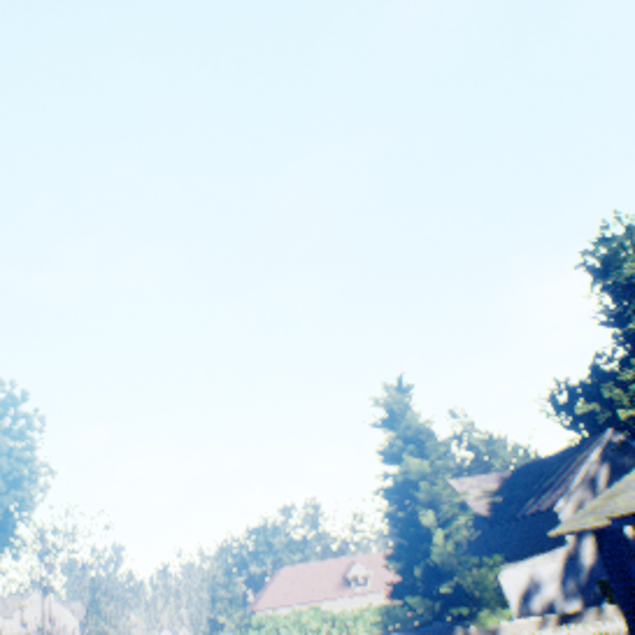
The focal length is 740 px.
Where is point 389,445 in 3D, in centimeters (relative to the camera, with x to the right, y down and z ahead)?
(394, 834, 5028)

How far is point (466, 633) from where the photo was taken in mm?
45966

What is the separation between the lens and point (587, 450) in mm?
56368

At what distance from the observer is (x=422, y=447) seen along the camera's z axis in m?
50.3

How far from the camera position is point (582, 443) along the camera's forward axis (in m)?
58.5

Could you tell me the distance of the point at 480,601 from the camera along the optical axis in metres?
47.8

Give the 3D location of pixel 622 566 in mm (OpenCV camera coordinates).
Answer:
(8840, 7703, 25685)

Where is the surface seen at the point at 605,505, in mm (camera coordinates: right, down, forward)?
(8655, 6053, 26488)

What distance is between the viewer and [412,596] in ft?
155

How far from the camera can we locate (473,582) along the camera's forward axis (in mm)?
46119

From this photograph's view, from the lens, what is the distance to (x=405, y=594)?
46.9m

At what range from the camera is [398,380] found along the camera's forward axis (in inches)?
2055

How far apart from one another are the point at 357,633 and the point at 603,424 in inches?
1181
